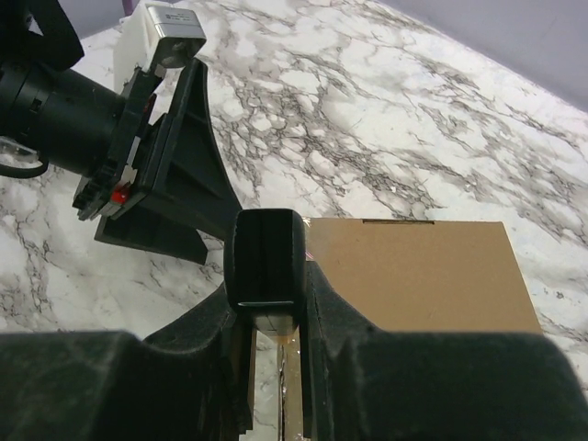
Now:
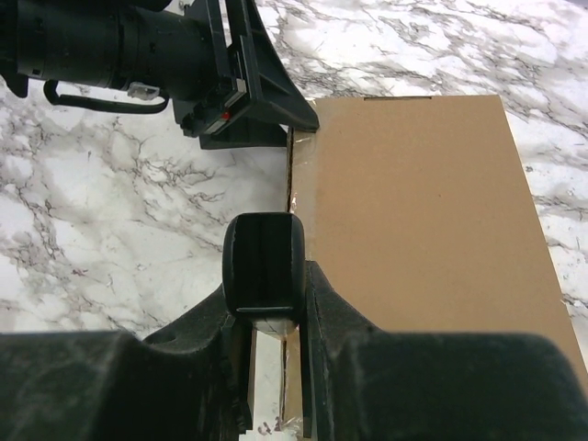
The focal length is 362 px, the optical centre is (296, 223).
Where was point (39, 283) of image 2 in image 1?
hidden
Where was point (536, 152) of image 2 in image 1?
[567, 278]
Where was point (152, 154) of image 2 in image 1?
hidden
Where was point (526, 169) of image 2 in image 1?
[557, 295]
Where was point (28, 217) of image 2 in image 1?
[22, 257]
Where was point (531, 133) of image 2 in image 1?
[563, 255]
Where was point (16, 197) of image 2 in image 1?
[13, 233]
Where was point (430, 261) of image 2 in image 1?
hidden
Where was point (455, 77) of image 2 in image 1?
[489, 181]
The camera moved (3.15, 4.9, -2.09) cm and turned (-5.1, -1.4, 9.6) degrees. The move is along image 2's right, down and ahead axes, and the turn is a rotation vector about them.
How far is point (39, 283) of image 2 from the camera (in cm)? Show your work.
Match in image 1: hidden, so can't triangulate
Depth ≈ 32.2 cm
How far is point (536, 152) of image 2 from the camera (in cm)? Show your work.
Match in image 1: (567, 278)
Lens distortion: small
Without the rotation = (567, 278) rotated by (5.1, 1.4, -9.6) degrees = (583, 199)
Shift in x = 583 - 536 = 47 px
Pixels from centre = 583 - 296 = 287 px
Depth = (focal length · move right - pixels from centre · move ahead) / shift = (362 · 3.15 - 287 · (-2.09)) / 47 = (1140.3 - (-599.83)) / 47 = 1740.13 / 47 = 37.0 cm
